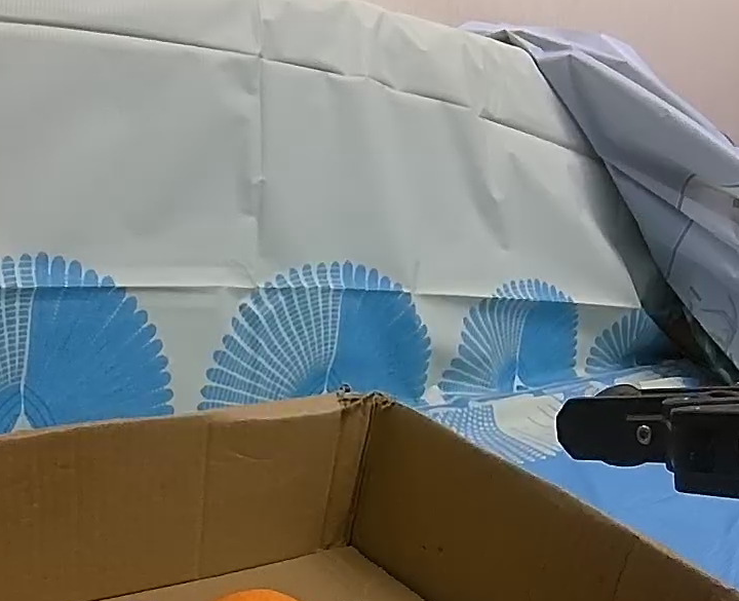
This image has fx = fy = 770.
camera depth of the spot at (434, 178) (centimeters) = 85
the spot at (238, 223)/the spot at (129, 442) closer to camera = spot at (129, 442)
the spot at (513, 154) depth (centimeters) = 94
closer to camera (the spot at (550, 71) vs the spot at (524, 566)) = spot at (524, 566)
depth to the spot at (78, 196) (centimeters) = 59
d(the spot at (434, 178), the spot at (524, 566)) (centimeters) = 55
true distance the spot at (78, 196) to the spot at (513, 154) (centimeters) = 55
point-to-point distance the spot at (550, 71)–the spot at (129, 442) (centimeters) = 84
